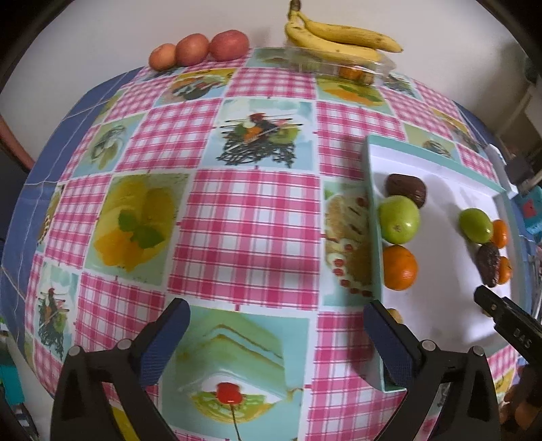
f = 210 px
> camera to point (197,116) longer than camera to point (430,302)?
yes
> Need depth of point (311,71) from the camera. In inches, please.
10.3 inches
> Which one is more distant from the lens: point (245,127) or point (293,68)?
point (293,68)
